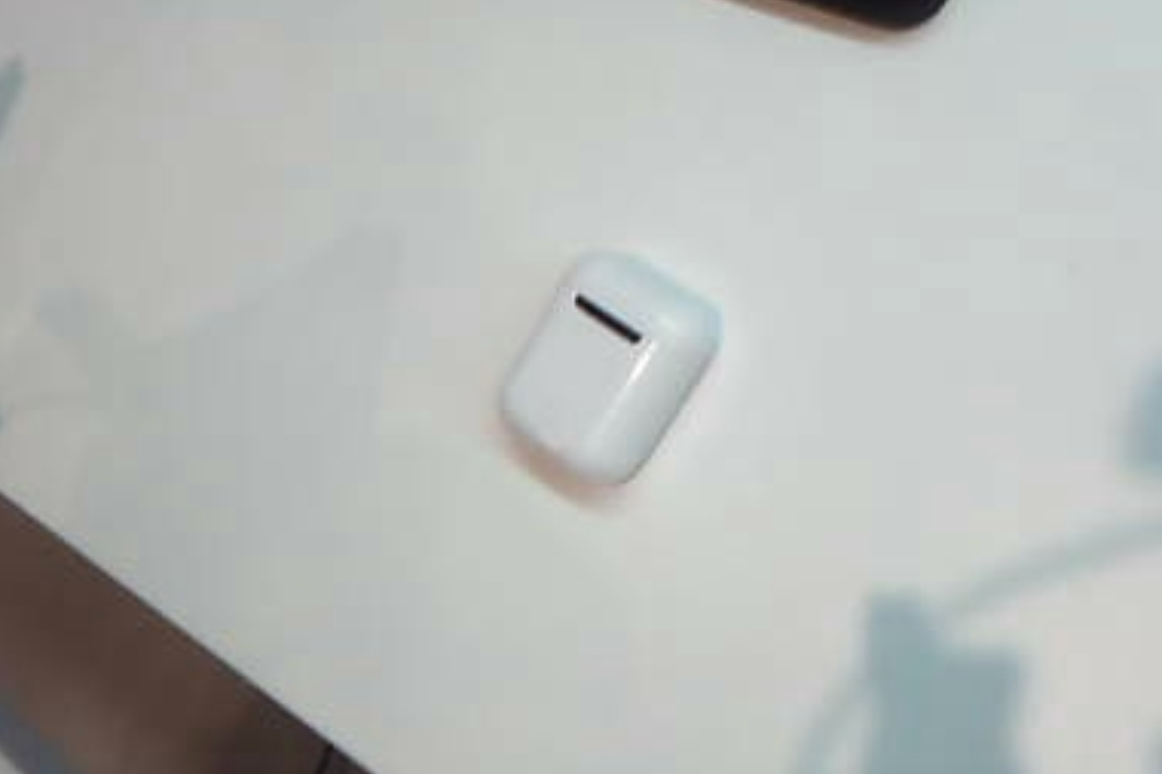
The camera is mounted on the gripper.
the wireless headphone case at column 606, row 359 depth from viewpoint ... 14 inches
